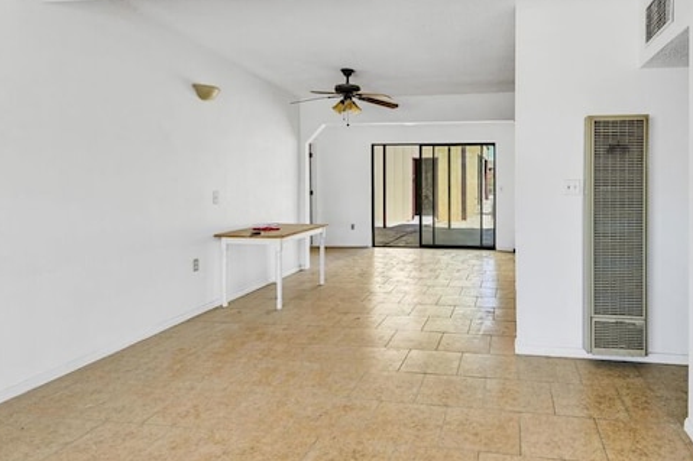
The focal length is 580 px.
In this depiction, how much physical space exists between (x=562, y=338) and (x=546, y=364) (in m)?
0.26

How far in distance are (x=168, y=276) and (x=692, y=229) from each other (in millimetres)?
3669

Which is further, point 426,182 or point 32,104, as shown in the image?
point 426,182

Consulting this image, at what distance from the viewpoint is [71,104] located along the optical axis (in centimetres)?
357

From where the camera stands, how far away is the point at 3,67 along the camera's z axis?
10.1 ft

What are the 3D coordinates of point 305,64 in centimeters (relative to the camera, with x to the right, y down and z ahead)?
(-41, -168, 580)

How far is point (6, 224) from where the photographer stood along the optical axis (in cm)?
311

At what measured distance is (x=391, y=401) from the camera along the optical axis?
3087mm

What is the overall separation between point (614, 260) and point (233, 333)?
2.78 metres

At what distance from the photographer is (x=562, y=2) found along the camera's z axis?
3647 millimetres

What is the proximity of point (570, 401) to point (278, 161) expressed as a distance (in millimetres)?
4802

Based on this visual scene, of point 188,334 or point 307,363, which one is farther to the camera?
point 188,334

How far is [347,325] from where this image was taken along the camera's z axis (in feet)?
15.5

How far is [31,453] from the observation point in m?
2.53

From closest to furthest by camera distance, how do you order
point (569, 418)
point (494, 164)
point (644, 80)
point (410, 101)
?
point (569, 418), point (644, 80), point (410, 101), point (494, 164)

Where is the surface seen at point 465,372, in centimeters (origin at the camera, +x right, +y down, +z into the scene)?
(73, 87, 354)

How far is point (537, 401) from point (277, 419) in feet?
4.47

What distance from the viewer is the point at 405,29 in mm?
4564

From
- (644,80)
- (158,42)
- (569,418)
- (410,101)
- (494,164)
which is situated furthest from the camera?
(494,164)

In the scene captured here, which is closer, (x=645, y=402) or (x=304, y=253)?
(x=645, y=402)

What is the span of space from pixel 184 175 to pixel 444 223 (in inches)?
264

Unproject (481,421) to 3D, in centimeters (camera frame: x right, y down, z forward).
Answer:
(65, 92, 281)

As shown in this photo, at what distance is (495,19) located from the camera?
14.0 feet
